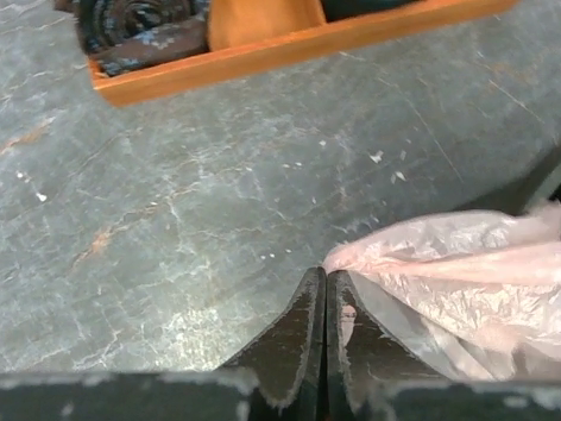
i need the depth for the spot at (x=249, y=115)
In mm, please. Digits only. 426
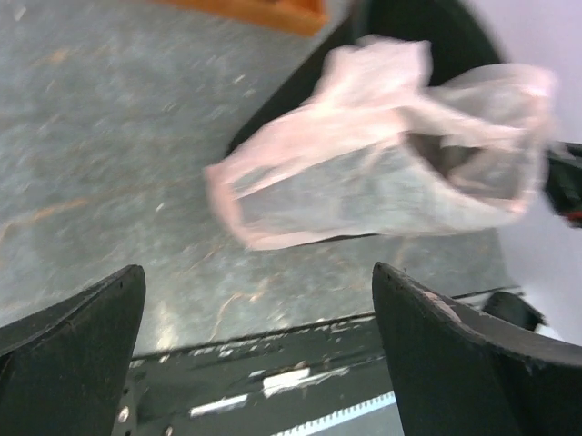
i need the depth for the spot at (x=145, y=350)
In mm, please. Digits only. 406
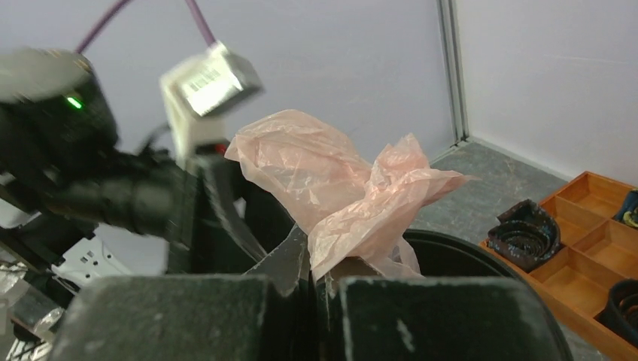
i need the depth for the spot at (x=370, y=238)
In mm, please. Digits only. 81
